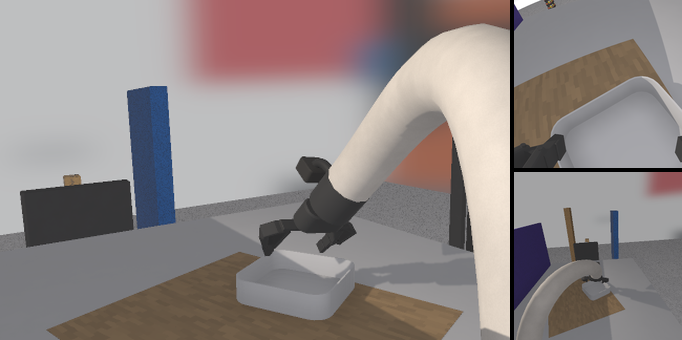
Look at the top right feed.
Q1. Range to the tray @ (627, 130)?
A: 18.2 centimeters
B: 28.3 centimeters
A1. A

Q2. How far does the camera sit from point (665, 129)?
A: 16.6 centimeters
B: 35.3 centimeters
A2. A

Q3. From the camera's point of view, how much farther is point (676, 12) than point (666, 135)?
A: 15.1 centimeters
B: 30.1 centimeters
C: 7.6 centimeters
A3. A

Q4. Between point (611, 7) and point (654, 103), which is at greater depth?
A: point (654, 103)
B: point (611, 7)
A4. B

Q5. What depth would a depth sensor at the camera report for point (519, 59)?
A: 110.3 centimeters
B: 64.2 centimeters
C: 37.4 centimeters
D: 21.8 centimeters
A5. C

